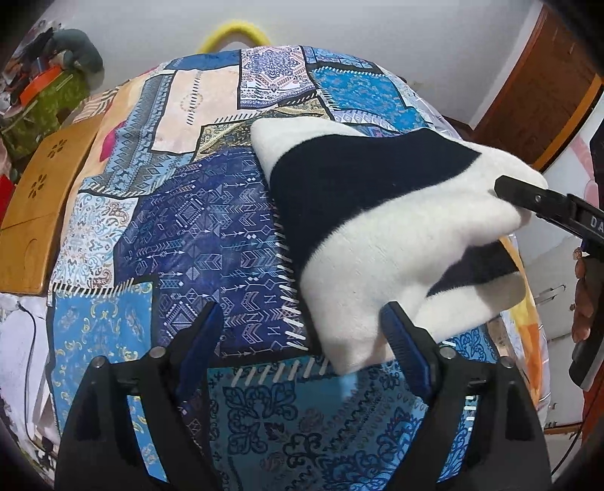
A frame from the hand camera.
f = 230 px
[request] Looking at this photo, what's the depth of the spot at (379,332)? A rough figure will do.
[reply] The camera is 12 centimeters from the spot at (379,332).
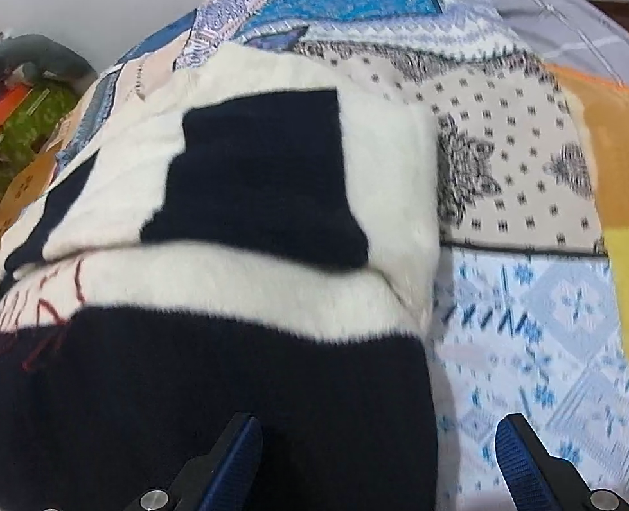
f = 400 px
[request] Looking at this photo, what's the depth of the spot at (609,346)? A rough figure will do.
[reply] The camera is 17 centimeters from the spot at (609,346).
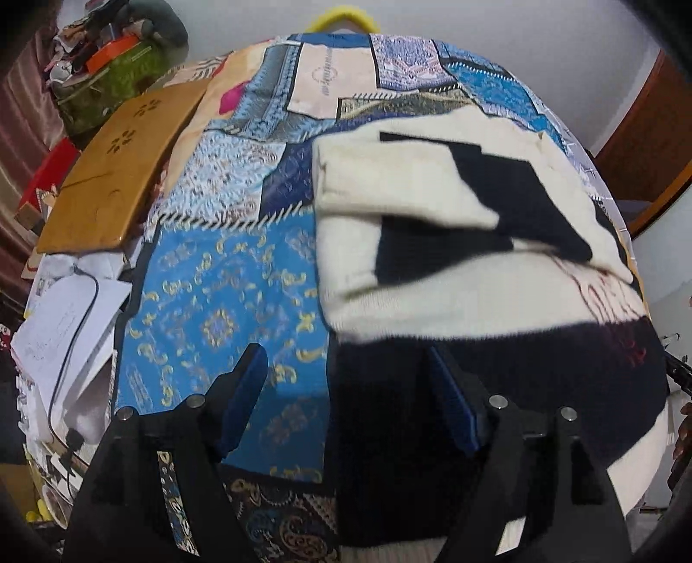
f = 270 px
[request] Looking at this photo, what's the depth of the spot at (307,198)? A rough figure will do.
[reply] The camera is 22 centimeters from the spot at (307,198).
